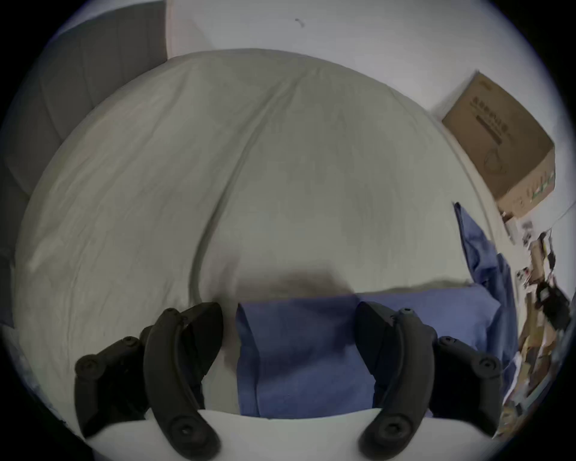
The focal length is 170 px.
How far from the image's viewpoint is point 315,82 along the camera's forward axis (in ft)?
0.72

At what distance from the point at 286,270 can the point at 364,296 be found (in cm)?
5.2

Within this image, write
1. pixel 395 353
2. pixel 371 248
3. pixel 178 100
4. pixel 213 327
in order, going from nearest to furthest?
pixel 395 353 < pixel 213 327 < pixel 371 248 < pixel 178 100

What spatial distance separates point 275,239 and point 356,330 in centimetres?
7.9

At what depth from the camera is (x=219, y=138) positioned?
0.394ft

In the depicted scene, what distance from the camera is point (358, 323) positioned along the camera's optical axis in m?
0.09

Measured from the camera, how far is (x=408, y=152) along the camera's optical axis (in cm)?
18.0

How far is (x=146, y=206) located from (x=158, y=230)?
23 mm

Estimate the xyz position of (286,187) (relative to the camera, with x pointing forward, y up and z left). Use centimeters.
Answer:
(11.2, 2.9, 0.1)

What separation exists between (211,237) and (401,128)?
324 mm

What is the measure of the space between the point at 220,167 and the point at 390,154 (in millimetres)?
181

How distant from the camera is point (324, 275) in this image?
9.3cm

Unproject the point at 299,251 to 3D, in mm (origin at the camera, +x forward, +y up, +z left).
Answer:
(96, -12, -6)

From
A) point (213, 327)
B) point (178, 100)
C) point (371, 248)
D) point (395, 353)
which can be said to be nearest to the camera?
point (395, 353)

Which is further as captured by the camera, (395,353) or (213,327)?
(213,327)

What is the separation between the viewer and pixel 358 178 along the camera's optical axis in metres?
0.13

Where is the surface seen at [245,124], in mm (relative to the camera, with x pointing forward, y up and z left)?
(133, 98, 39)

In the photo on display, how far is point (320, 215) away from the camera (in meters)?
0.11

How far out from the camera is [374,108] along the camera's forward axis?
0.733ft

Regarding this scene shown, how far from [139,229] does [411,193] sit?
0.23 m

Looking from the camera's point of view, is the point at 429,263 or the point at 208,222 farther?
the point at 429,263

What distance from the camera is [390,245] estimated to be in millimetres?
111
